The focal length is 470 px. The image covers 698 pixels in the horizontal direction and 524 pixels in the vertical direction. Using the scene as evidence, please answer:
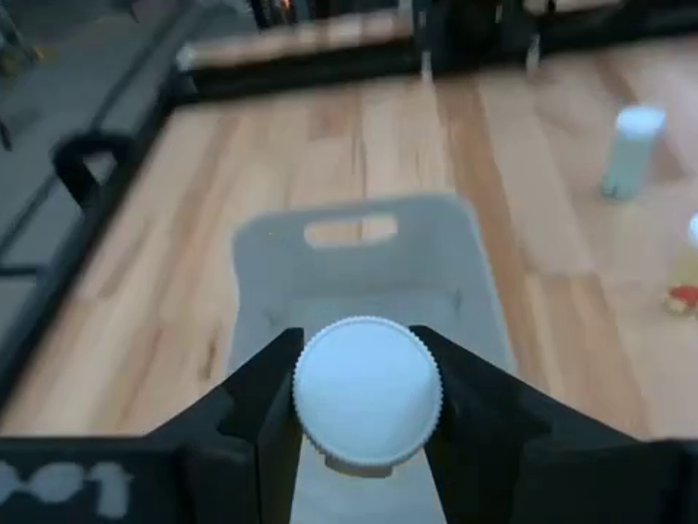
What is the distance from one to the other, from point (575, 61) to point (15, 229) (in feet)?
8.452

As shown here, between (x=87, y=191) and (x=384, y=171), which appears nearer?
(x=384, y=171)

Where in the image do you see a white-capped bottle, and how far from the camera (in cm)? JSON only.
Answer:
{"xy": [368, 396], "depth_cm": 8.2}

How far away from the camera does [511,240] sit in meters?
0.354

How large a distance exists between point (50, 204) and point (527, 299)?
263.5 centimetres

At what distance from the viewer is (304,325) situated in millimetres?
325

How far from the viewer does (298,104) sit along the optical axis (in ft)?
1.831

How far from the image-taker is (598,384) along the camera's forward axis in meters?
0.271

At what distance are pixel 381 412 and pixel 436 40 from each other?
0.536m

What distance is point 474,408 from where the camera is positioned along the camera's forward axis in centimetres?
7.1

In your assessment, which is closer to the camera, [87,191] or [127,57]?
[87,191]

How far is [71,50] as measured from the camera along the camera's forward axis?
3884 mm

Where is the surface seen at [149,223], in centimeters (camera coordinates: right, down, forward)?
(-19.4, -3.7, 44.4)

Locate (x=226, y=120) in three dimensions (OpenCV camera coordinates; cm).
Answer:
(-14.9, -17.2, 56.3)

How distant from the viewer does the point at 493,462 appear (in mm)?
66

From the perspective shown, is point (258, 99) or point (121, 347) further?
point (258, 99)

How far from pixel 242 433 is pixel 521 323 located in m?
0.275

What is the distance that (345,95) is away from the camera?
1.820ft
